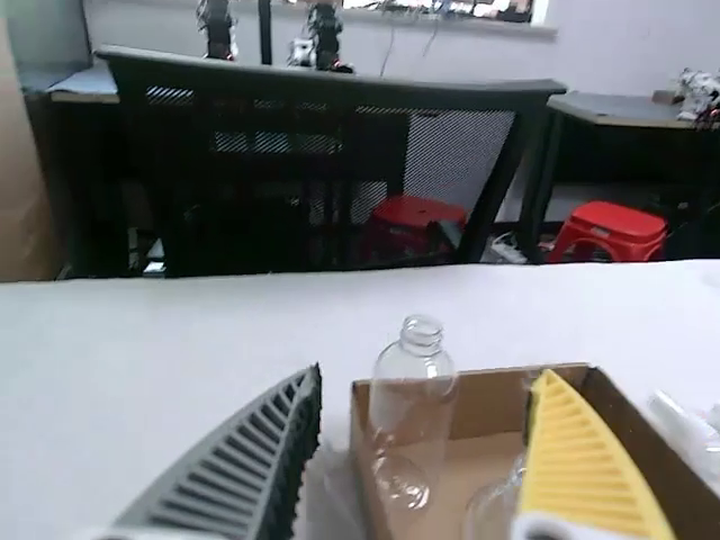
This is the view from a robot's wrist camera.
Looking at this photo, what's the depth of the spot at pixel [47, 405], in cm? Round it. Format: JSON -> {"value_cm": 34}
Depth of the spot at pixel [691, 154] from the viewer, in cm? Round it. Format: JSON -> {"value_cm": 187}
Determine whether the spot at pixel [150, 28] is positioned farther from the camera than the spot at pixel [50, 515]. Format: JSON -> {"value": true}
Estimate the camera's range to the spot at pixel [380, 35]. I need it in cm. Round it. Format: JSON -> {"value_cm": 200}
